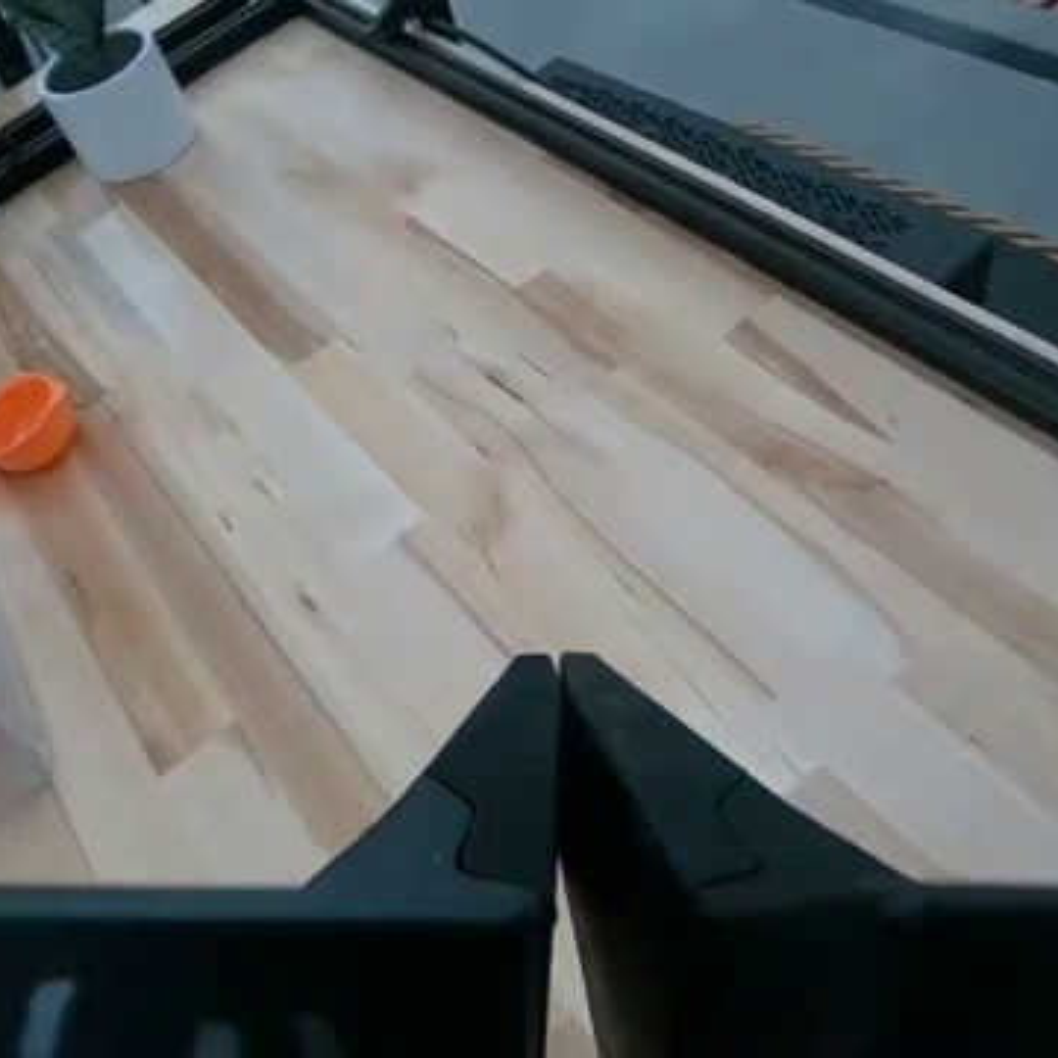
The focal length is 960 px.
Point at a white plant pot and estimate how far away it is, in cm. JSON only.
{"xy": [121, 119], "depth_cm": 71.7}
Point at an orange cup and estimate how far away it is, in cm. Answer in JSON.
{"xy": [13, 436], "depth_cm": 58.7}
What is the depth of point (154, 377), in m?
0.61
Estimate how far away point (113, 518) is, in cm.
54.6
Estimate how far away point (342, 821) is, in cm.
40.8
